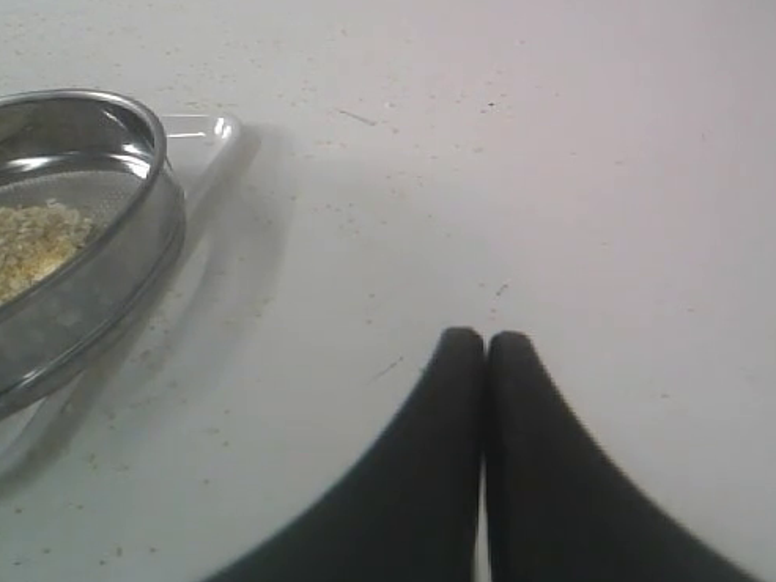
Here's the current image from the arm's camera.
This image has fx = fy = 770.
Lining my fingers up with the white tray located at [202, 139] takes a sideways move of seven inches to the left.
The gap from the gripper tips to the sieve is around sixteen inches.
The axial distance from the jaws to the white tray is fourteen inches.
